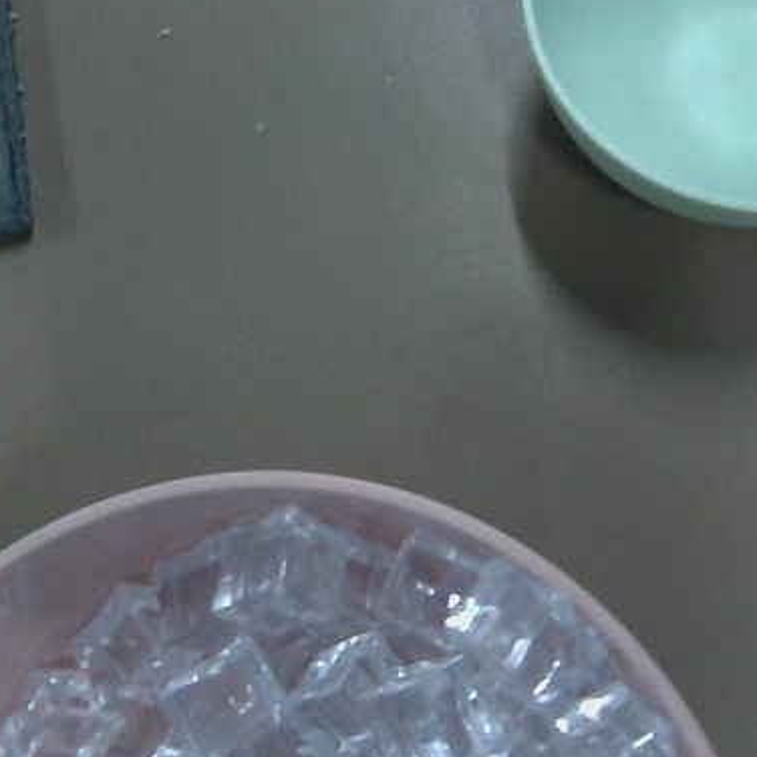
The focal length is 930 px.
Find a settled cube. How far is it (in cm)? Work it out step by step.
Position in the image: (226, 697)
Edge pixels: (177, 729), (271, 670)
Size in pixels = √((271 − 177)² + (729 − 670)²) = 111 px
True size ≈ 2.7 cm
Depth = focal length × true size / size in pixels = 930 × 2.7 / 111 = 22.6 cm
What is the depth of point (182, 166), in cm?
31.3
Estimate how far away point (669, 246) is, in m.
0.298
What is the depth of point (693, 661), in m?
0.276
